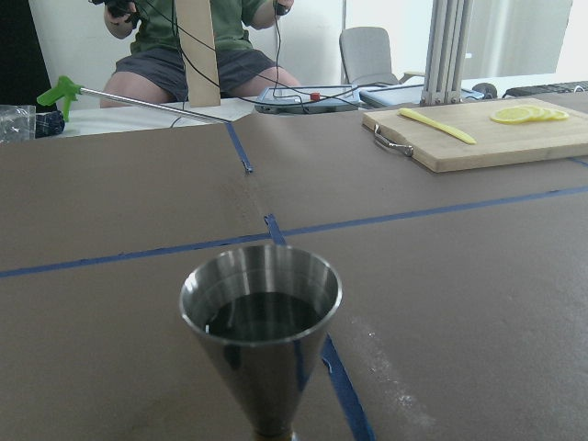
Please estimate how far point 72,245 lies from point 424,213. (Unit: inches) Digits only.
13.1

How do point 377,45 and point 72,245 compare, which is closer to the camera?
point 72,245

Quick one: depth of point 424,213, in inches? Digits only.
16.5

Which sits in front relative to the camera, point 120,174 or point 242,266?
point 242,266

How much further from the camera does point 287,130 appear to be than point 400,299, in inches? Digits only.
14.9

